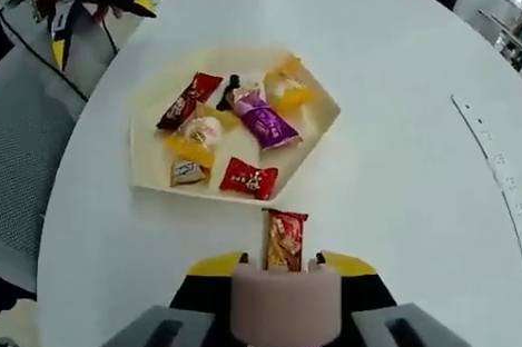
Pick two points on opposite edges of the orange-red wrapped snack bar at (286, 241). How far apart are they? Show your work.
Actual size: about 2.8 cm
Edges: (267, 239), (303, 243)
Apparent size = sqrt((303 - 267)^2 + (243 - 239)^2) = 36 px
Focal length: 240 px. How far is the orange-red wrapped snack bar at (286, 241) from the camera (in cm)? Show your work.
Distance = focal length * actual size / apparent size = 240 * 2.8 / 36 = 18.7 cm
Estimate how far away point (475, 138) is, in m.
0.265
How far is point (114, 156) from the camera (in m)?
0.212
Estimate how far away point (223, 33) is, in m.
0.366
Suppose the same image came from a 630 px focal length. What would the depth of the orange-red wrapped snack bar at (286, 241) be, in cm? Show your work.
Distance = focal length * actual size / apparent size = 630 * 2.8 / 36 = 49.0 cm
